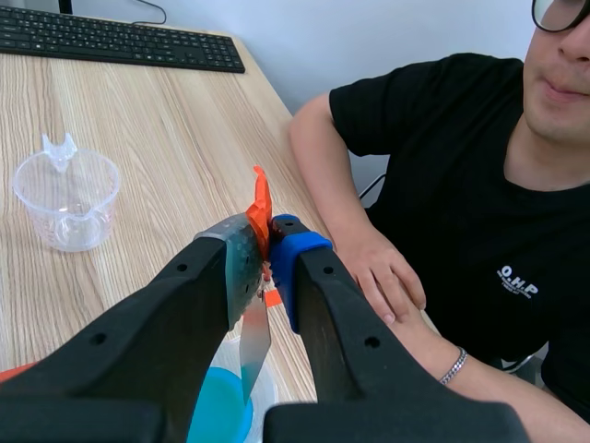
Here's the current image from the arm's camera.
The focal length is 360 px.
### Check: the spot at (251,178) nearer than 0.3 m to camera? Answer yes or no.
no

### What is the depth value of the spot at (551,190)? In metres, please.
0.440 m

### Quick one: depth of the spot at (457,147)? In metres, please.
0.511 m

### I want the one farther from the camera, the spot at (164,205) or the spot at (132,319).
the spot at (164,205)

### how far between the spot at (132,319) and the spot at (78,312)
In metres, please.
0.364 m

